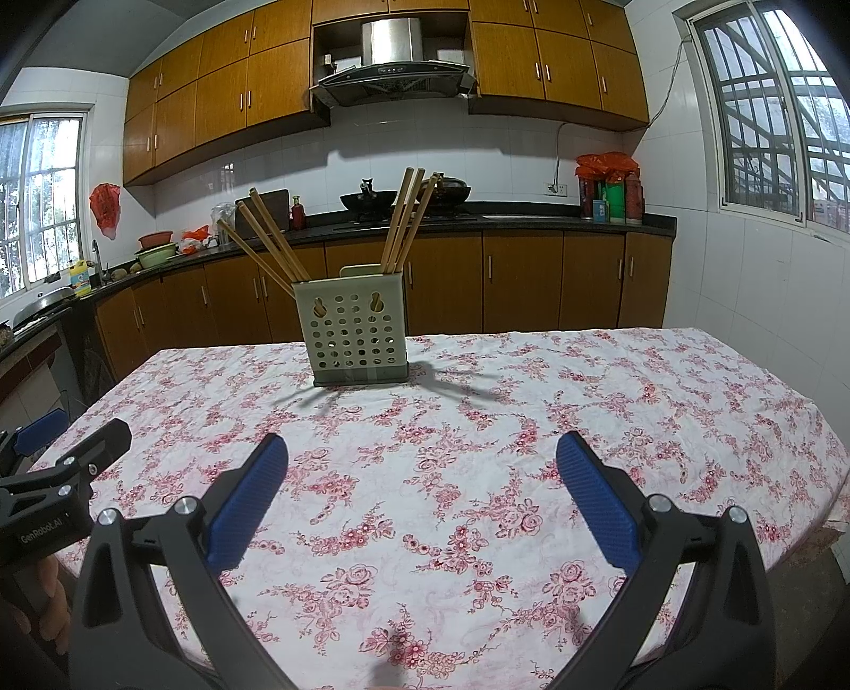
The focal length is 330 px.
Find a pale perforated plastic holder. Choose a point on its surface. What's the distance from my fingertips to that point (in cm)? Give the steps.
Where the fingertips would meet: at (425, 436), depth ≈ 12.9 cm
Pale perforated plastic holder: at (352, 315), depth ≈ 38.4 cm
Forward = object depth - fingertip depth = 38.4 - 12.9 = 25.5 cm
Right of the fingertips ≈ -8.5 cm
Down from the fingertips ≈ -7.4 cm
Distance = sqrt(forward^2 + right^2 + down^2) = sqrt(25.5^2 + (-8.5)^2 + (-7.4)^2) = 27.9 cm
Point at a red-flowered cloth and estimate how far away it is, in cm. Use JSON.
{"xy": [423, 549], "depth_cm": 20.2}
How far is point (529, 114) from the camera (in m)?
1.62
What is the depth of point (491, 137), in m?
1.74
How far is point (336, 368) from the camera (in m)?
0.42
